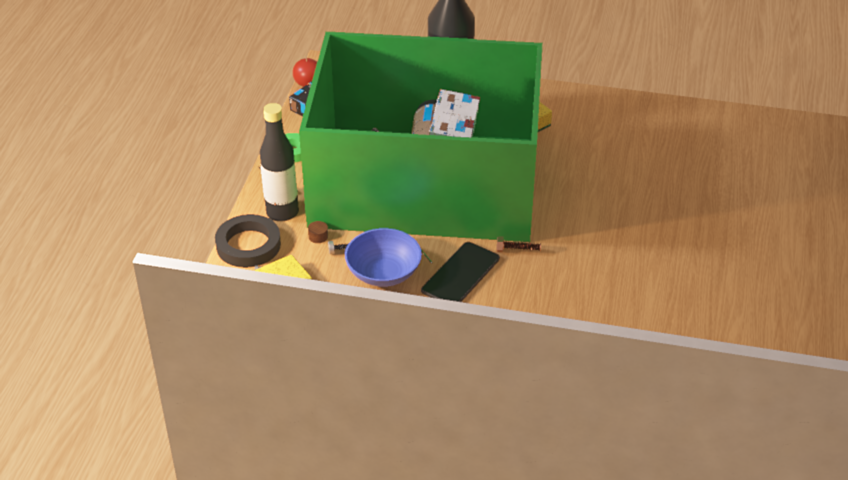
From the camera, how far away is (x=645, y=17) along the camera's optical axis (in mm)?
4081

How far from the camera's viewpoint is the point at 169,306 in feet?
6.91

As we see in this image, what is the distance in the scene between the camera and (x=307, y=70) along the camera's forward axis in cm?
271.0

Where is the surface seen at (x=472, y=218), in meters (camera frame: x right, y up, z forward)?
(0.085, 0.038, 2.381)

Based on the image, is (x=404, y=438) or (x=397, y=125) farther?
(x=397, y=125)

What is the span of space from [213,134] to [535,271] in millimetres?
1556

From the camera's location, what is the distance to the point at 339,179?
235.0 centimetres

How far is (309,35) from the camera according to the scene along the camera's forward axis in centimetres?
401.4

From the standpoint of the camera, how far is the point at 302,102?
2653 millimetres

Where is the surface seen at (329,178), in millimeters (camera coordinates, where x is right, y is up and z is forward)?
(-163, 106, 2351)

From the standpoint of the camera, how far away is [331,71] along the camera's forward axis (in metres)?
2.55

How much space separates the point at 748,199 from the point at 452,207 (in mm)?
559

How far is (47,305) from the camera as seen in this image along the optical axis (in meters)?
3.19

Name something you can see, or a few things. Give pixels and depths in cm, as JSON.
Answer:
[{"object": "bottle", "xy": [278, 168], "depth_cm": 236.5}, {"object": "cylinder", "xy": [317, 232], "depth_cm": 239.2}]

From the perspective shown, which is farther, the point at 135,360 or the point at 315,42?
the point at 315,42

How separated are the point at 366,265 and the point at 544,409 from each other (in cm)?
45.2

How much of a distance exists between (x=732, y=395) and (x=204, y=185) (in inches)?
73.92

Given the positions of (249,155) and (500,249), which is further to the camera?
(249,155)
